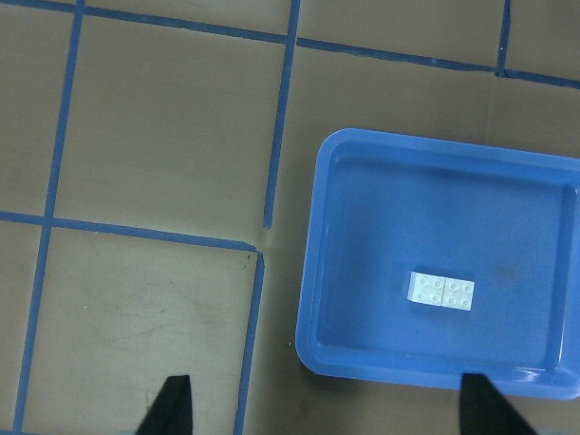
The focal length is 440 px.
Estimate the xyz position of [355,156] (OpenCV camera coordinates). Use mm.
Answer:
(71, -67, 482)

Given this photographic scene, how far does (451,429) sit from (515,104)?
370 mm

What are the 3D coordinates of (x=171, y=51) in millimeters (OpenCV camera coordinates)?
(-126, -177, 476)

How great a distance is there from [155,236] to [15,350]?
0.191m

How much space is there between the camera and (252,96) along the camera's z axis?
1.576ft

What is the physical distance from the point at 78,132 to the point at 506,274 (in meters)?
0.493

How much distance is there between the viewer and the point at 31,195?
0.479 metres

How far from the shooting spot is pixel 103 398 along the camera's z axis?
1.564ft

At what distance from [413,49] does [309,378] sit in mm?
376

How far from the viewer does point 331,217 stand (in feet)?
1.571

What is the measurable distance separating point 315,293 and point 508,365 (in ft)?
0.739

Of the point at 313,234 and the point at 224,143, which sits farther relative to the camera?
the point at 224,143

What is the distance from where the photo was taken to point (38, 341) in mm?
476

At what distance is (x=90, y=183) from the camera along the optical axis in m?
0.480

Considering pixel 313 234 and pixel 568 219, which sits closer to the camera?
pixel 313 234

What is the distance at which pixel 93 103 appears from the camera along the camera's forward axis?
0.477 meters

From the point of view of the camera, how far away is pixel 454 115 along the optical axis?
1.596ft

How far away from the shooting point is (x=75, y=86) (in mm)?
476

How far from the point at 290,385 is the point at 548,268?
1.038ft

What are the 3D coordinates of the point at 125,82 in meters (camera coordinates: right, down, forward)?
(-0.175, -0.144, 0.477)
